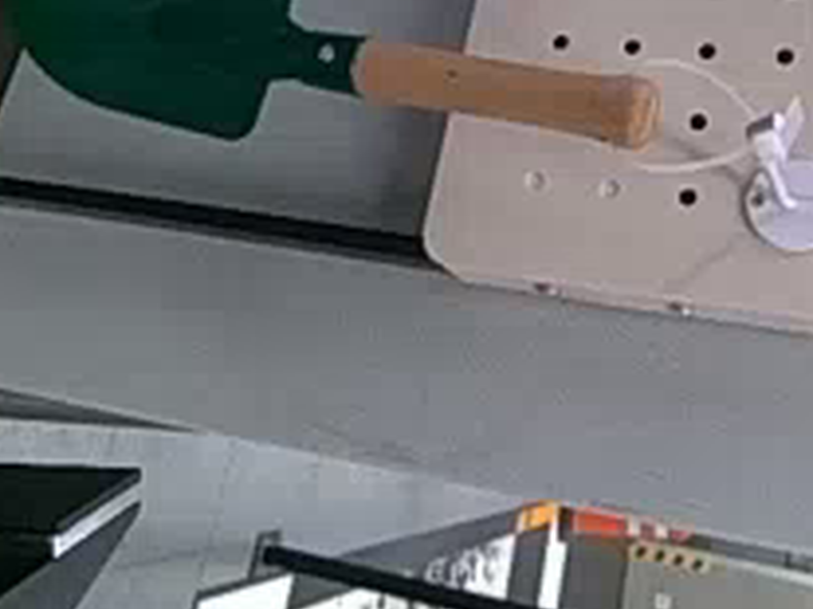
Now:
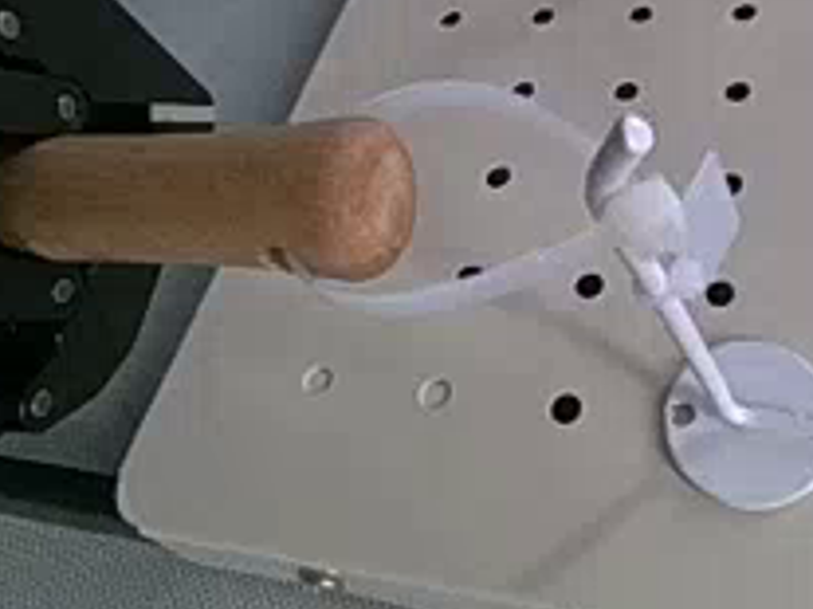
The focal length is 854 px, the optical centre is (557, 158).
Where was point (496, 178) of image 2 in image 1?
[631, 47]
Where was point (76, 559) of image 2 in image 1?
[382, 280]
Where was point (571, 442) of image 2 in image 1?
[691, 215]
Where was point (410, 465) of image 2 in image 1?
[599, 229]
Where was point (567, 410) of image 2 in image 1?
[689, 197]
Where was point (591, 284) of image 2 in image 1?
[699, 121]
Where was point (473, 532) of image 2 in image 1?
[640, 264]
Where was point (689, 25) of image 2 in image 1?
out of view
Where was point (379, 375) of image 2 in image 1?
[572, 177]
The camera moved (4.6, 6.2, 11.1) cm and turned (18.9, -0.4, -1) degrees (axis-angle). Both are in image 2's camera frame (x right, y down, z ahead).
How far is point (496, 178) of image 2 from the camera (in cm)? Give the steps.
Same point in image 1: (631, 47)
Lens distortion: small
Corrected for the turn = (631, 47) rotated by (-18.9, 0.4, 1) degrees = (637, 333)
Disparity in y = 333 - 178 = 155 px
Pixels from centre = 333 - 158 = 175 px
Depth = (focal length * move down - pixels from centre * move ahead) / disparity = (854 * 6.2 - 175 * 11.1) / 155 = (5294.8 - 1942.5) / 155 = 3352.3 / 155 = 21.6 cm
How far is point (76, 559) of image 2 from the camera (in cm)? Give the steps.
Same point in image 1: (382, 280)
Lens distortion: small
Corrected for the turn = (382, 280) rotated by (-18.9, 0.4, 1) degrees = (364, 590)
Disparity in x = 364 - 76 = 288 px
Pixels from centre = 364 - 557 = -193 px
Depth = (focal length * move right - pixels from centre * move ahead) / disparity = (854 * 4.6 - (-193) * 11.1) / 288 = (3928.4 - (-2142.3)) / 288 = 6070.7 / 288 = 21.1 cm
